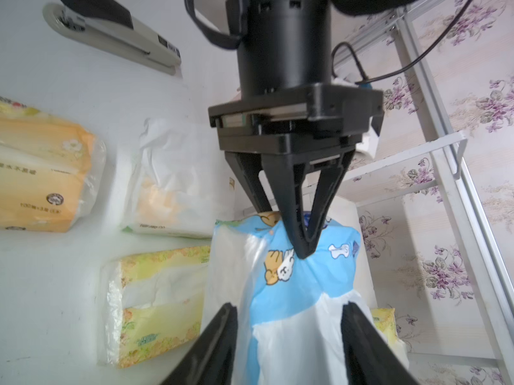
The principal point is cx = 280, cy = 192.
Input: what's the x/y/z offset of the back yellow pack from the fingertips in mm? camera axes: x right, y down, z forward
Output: (-221, -78, 98)
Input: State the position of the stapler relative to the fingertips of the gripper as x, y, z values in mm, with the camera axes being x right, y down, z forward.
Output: (-236, -245, 173)
